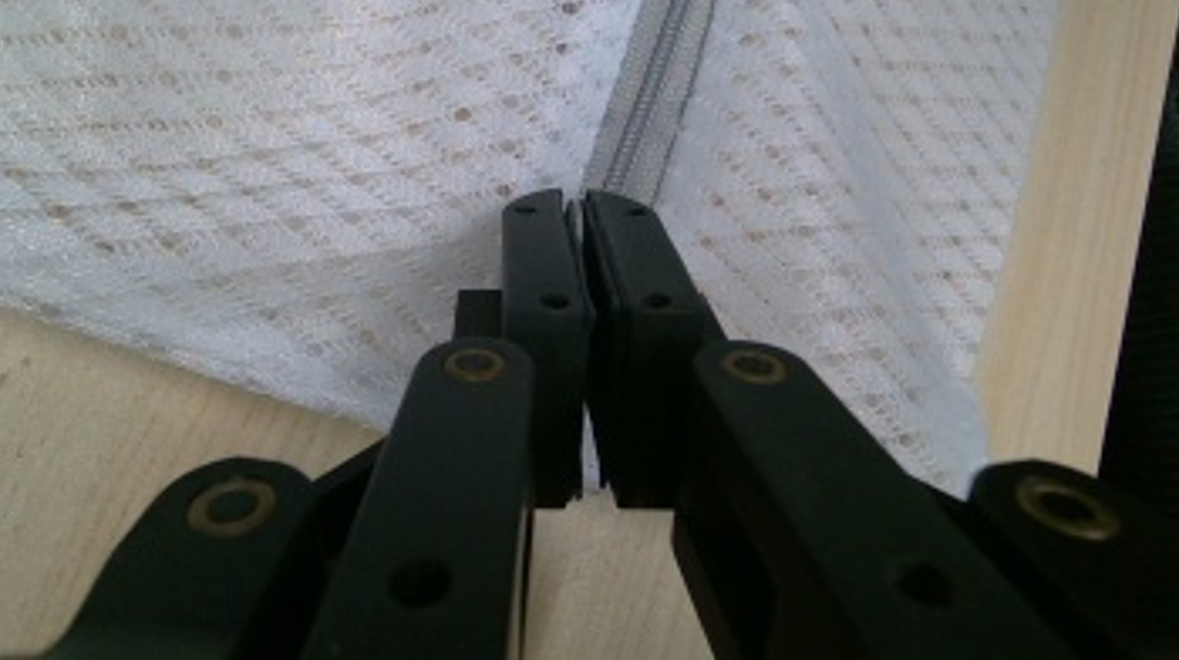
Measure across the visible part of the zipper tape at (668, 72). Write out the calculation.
Actual size: about 1.2 cm
Edge pixels: (640, 10), (704, 31)
Size in pixels = sqrt((704 - 640)^2 + (31 - 10)^2) = 67 px
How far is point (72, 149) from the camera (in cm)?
9.5
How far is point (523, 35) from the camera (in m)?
0.113
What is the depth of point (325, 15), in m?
0.106
